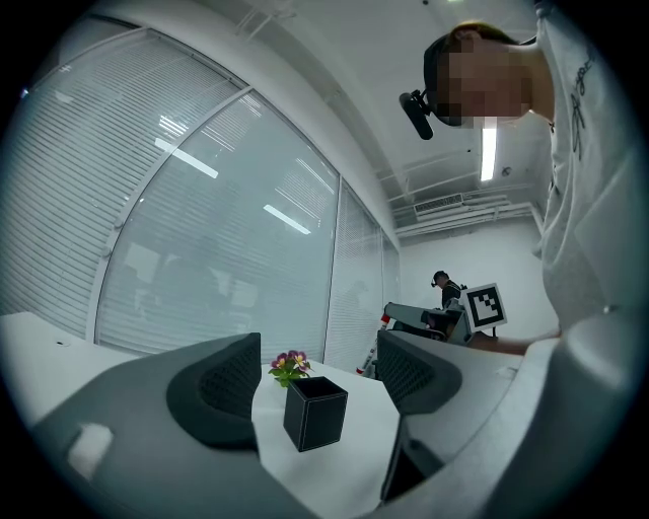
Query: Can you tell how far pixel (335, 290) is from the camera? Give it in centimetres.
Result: 107.3 cm
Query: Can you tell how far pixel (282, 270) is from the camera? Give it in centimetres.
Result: 76.2 cm
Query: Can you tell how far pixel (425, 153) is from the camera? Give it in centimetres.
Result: 191.0 cm
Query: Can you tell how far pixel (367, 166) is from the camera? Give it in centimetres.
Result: 224.1 cm
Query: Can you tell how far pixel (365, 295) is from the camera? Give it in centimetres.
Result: 146.1 cm
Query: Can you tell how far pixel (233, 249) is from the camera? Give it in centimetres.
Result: 57.9 cm
